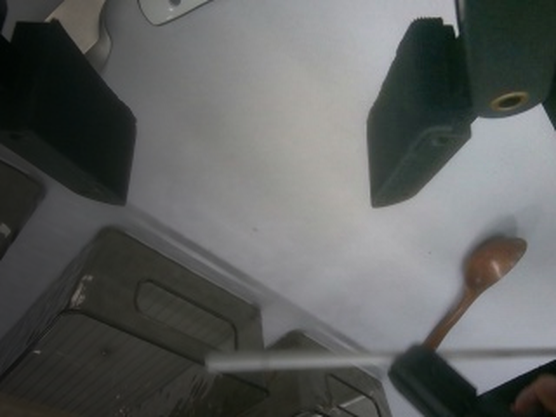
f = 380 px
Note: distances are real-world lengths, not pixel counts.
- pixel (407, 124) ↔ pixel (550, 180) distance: 28 centimetres
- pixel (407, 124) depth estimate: 7 centimetres
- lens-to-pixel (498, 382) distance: 45 centimetres
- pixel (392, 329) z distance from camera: 37 centimetres
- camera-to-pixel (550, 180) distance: 28 centimetres
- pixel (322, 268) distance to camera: 31 centimetres
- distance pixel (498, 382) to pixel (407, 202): 32 centimetres
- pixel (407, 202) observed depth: 28 centimetres
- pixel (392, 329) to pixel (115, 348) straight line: 26 centimetres
